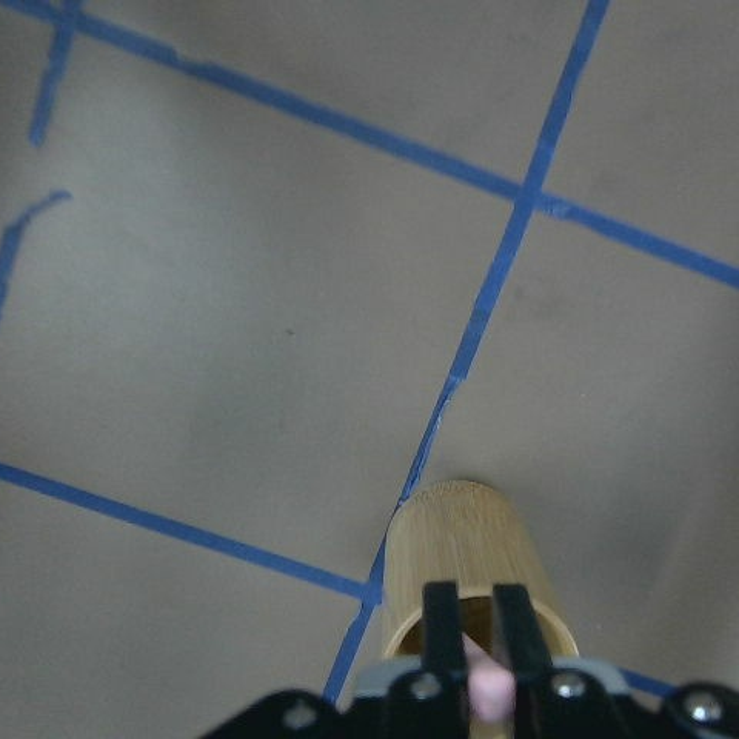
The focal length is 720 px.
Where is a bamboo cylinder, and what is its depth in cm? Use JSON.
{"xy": [458, 530], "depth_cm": 33.6}
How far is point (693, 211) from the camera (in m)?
0.376
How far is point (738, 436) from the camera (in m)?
0.401
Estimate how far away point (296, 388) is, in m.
0.391
